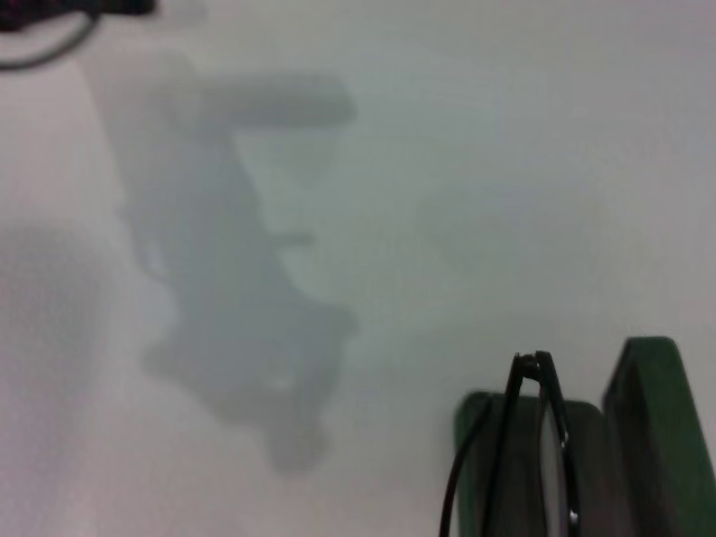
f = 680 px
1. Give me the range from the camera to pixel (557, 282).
31.0 cm from the camera.
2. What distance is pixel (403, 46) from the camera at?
Estimated at 37.5 cm.
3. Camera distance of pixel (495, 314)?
Around 29.8 cm.
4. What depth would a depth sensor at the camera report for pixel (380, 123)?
34.6 cm from the camera.
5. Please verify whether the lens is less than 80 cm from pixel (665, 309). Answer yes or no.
Yes
